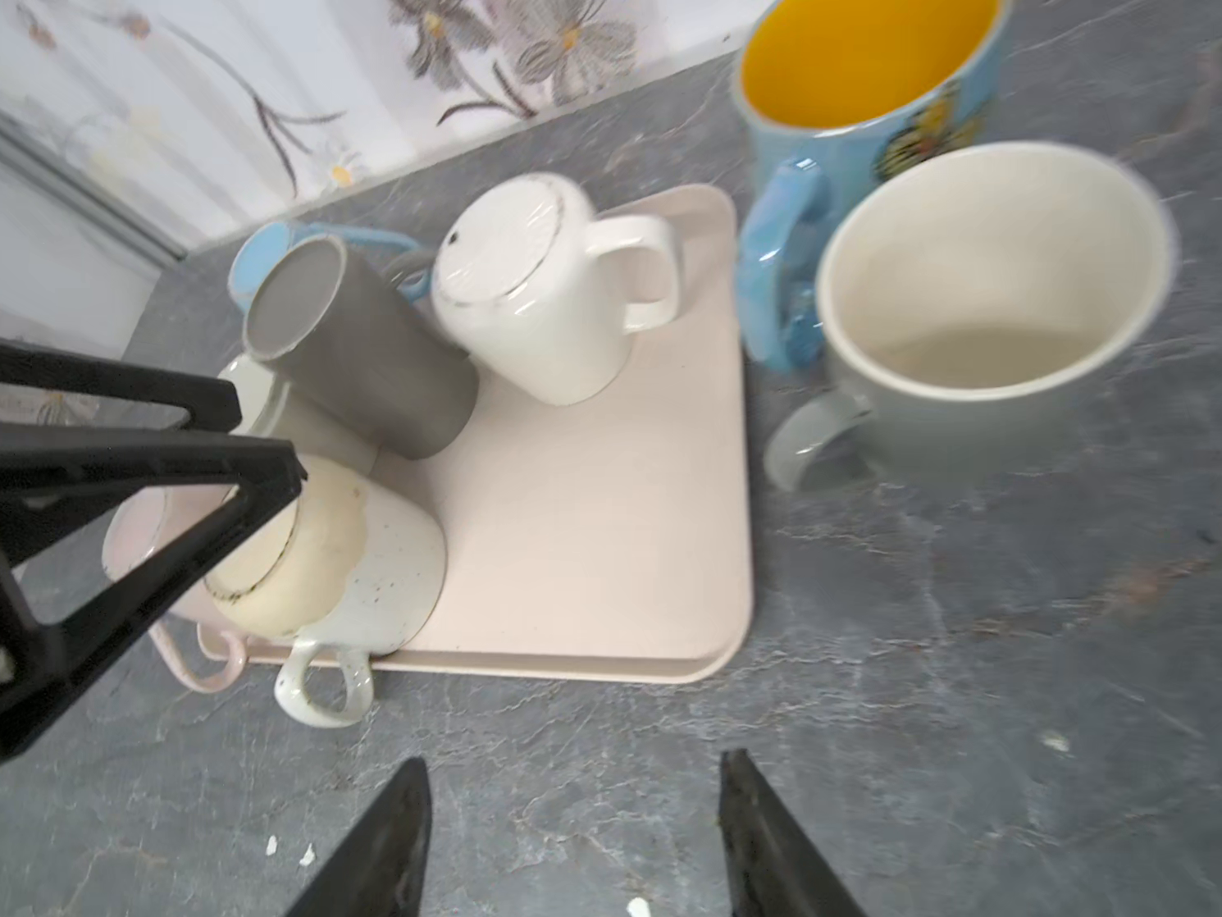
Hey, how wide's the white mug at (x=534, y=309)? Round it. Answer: 0.11 m
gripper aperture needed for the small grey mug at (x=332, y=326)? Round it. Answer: 0.07 m
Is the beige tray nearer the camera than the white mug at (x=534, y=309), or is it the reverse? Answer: the white mug
